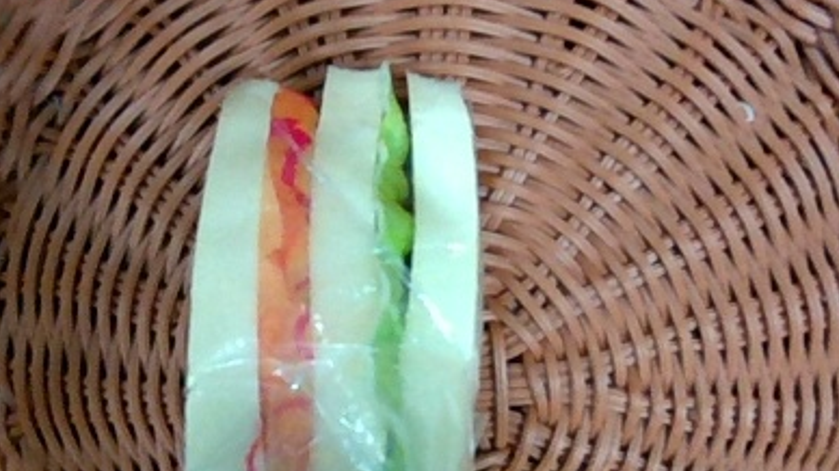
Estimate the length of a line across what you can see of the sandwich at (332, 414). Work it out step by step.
Physical size: about 4.5 cm
Endpoints: (184, 414), (474, 414)
Size in pixels = 474 - 184 = 290 px
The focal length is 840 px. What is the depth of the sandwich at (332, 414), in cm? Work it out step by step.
Depth = focal length * physical size / size in pixels = 840 * 4.5 / 290 = 13.0 cm
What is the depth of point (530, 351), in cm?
19.1
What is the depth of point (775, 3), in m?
0.179
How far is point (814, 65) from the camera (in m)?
0.182
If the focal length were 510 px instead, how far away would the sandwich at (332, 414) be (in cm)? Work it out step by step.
Depth = focal length * physical size / size in pixels = 510 * 4.5 / 290 = 7.9 cm
